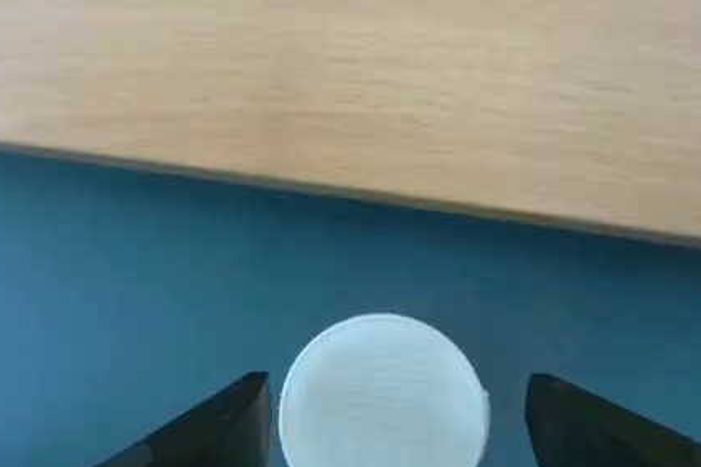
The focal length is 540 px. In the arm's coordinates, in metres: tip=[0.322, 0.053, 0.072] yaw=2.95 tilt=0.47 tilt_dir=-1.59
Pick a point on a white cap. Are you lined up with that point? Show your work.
White cap: pixel (383, 410)
Going straight down, the gripper lands at: (402, 392)
Gap right in the image ~ -0.005 m
Gap up in the image ~ -0.003 m
Image right, in the arm's axes = (cos(yaw), sin(yaw)) = (cos(2.95), sin(2.95)) = (-0.982, 0.190)
Image up, in the arm's axes = (-sin(yaw), cos(yaw)) = (-0.190, -0.982)
Move = gap right * image right + gap up * image up = -0.005 * (-0.982, 0.190) + (-0.003) * (-0.190, -0.982) = (0.005, 0.002) m
Target = tip + move = (0.322, 0.053) + (0.005, 0.002) = (0.327, 0.055) m
Distance to move = sqrt(0.005**2 + 0.002**2) = 0.005 m
Lined up (within 0.02 m)? 0.005 < 0.02, so yes
